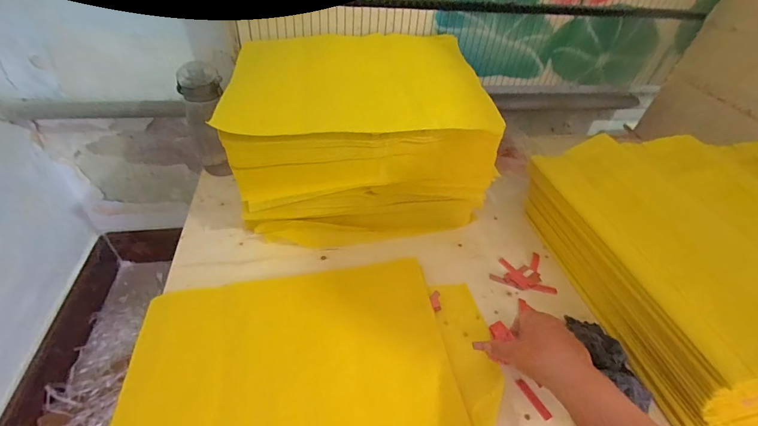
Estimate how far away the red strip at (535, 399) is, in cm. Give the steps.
Edges: (517, 378), (549, 419)
Real size: about 5.9 cm
Size in pixels = sqrt((549 - 517)^2 + (419 - 378)^2) = 52 px
Focal length: about 360 px
Depth = focal length * real size / size in pixels = 360 * 5.9 / 52 = 40.8 cm
